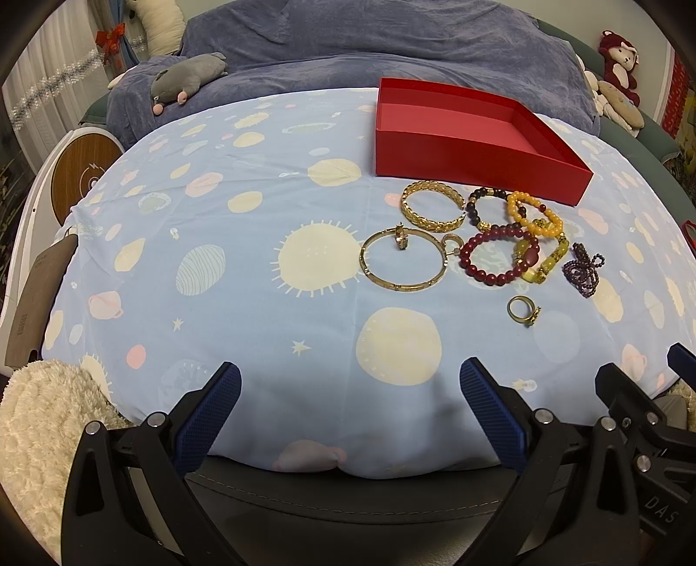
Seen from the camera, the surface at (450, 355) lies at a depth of 14cm.
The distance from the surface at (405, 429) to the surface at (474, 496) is 6cm.
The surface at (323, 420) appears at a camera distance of 13cm.
